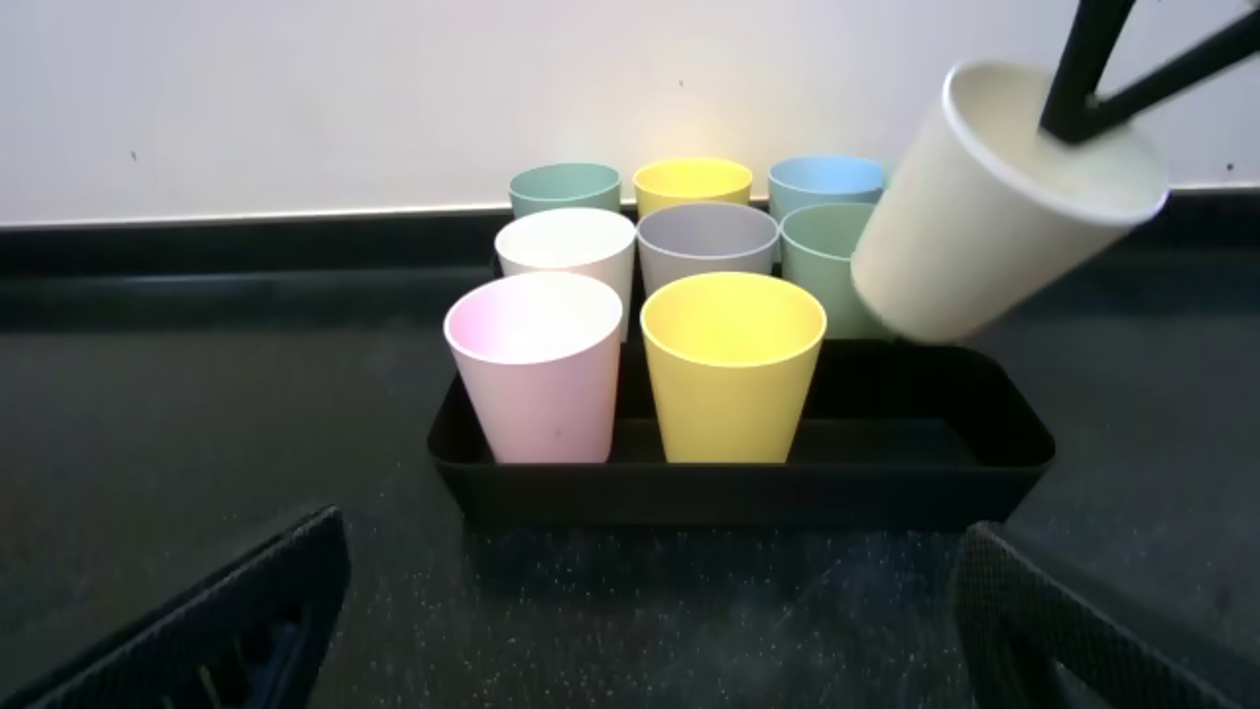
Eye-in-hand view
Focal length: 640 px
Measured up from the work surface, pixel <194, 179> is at 0.081 metres.
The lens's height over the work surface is 0.222 metres.
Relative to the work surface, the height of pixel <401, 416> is 0.000 metres.
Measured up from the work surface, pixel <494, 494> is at 0.028 metres.
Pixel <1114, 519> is 0.000 metres above the work surface.
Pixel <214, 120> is 0.123 metres above the work surface.
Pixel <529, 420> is 0.063 metres above the work surface.
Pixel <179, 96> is 0.140 metres above the work surface.
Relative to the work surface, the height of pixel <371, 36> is 0.170 metres.
